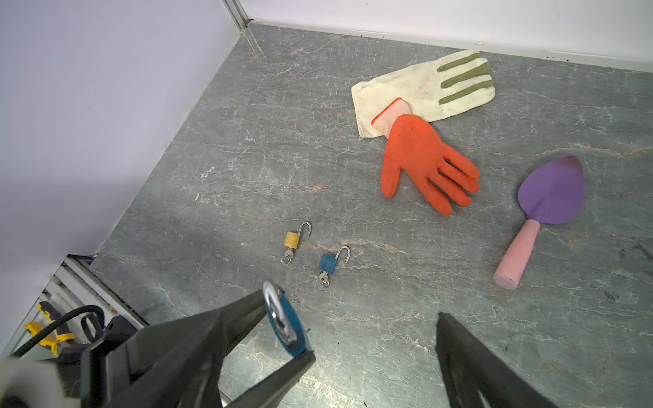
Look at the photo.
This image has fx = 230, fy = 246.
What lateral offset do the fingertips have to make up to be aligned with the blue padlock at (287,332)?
23 mm left.
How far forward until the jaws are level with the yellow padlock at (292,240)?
Approximately 263 mm.
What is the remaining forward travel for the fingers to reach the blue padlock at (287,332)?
Approximately 22 mm.
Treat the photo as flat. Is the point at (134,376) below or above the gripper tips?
Below.
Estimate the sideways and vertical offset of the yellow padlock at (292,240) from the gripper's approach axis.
61 mm left / 156 mm down.
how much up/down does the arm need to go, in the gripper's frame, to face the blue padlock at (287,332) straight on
36 mm down.
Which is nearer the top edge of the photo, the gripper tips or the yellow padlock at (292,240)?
The yellow padlock at (292,240).
